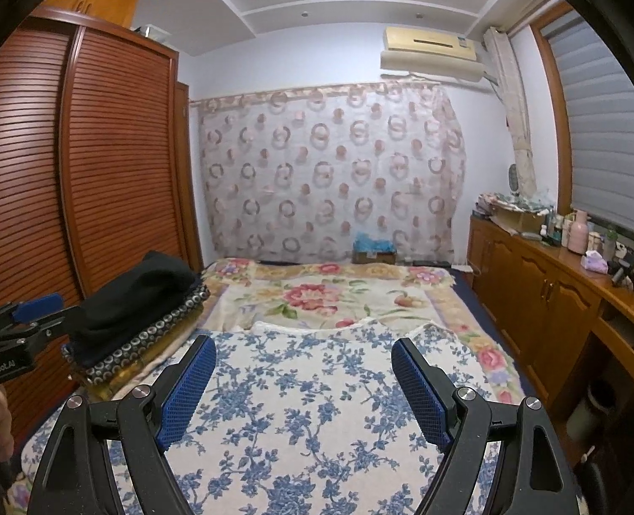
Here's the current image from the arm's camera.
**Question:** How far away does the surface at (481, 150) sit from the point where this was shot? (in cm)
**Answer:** I'd say 176 cm.

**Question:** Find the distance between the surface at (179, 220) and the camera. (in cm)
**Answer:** Approximately 128 cm.

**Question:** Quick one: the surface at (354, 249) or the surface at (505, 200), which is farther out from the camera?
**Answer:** My answer is the surface at (354, 249).

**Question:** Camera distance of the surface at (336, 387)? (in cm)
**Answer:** Its depth is about 34 cm.

